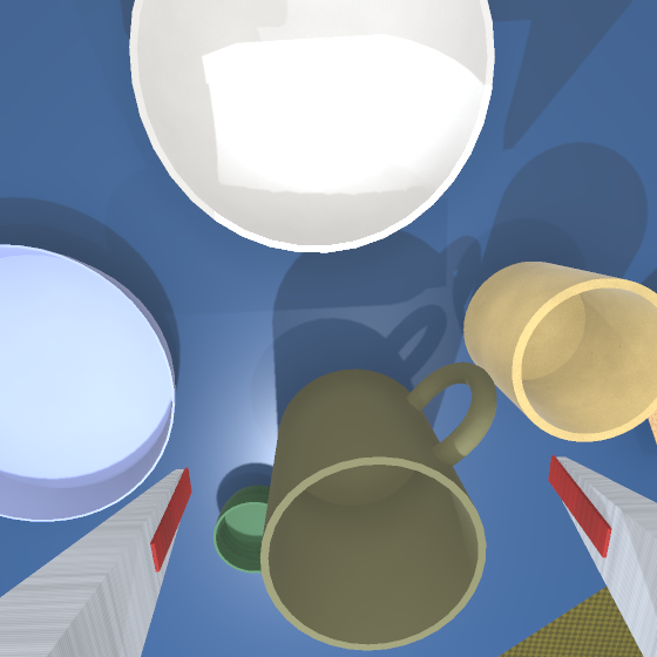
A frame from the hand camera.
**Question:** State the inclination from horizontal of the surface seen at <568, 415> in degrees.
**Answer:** 90°.

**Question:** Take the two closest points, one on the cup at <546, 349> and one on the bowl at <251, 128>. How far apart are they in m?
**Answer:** 0.054 meters.

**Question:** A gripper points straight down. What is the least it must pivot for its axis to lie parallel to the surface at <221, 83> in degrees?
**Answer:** 59°.

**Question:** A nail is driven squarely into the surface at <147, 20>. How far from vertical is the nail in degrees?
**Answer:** 63°.

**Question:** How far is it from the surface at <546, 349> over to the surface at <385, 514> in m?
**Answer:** 0.126 meters.

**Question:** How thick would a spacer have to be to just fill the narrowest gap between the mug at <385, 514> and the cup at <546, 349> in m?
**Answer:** 0.005 meters.

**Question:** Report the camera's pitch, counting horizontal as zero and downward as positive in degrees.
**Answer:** 76°.

